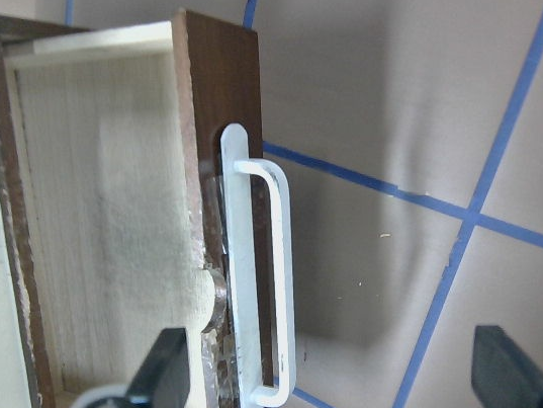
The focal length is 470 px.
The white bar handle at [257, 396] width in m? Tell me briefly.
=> The white bar handle at [257, 396]: about 0.038 metres.
